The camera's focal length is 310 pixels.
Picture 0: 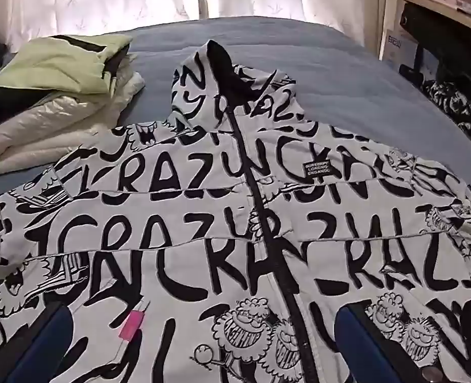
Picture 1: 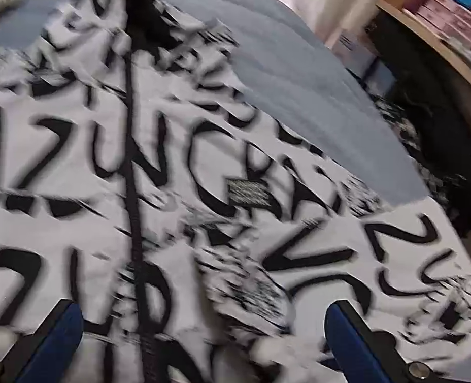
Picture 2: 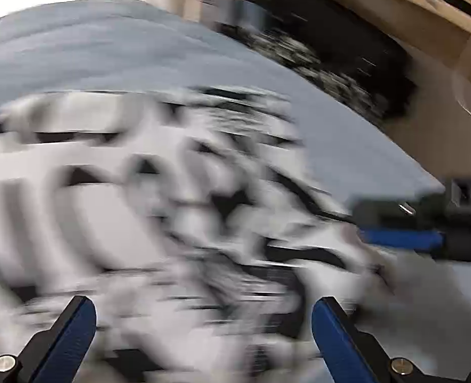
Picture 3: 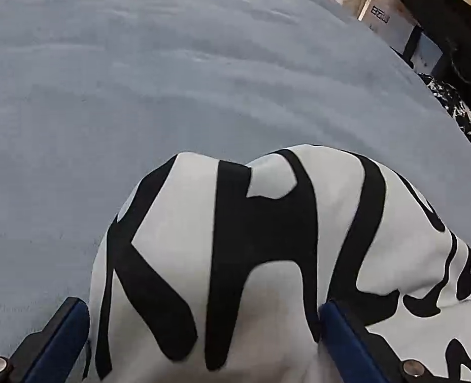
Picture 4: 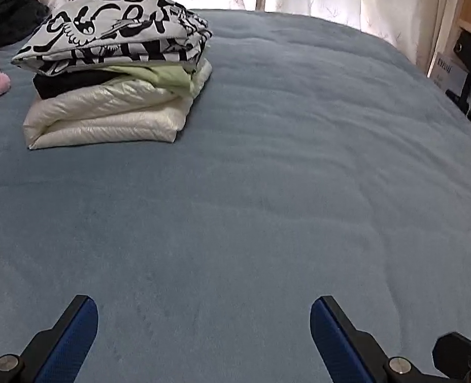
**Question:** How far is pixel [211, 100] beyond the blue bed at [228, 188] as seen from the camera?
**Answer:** Pixel [211, 100] is farther by 16.7 cm.

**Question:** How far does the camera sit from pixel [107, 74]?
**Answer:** I'd say 37.8 cm.

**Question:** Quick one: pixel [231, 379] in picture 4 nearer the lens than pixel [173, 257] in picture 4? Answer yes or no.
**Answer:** yes

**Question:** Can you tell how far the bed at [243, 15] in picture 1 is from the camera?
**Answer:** The bed at [243, 15] in picture 1 sits about 67.0 cm away.

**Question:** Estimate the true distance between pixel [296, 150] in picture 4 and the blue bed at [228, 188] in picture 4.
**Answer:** Around 14.1 cm, point to point.

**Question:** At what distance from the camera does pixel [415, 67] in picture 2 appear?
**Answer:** It's roughly 82.9 cm from the lens.

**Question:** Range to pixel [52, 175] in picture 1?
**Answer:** About 20.9 cm.

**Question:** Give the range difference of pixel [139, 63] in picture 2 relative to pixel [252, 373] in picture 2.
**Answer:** Around 32.0 cm, I think.

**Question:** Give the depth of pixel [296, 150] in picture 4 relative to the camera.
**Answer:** Approximately 47.9 cm.

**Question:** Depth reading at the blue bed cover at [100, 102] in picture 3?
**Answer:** Approximately 19.8 cm.

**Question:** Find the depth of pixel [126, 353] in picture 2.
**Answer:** The depth is 16.3 cm.

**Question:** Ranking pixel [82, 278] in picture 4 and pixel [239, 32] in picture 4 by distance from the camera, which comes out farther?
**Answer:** Pixel [239, 32] in picture 4, by depth.

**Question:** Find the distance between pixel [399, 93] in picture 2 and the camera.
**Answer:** Roughly 84.9 cm from the viewpoint.

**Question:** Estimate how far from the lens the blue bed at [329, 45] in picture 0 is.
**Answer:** It's roughly 98.8 cm from the lens.

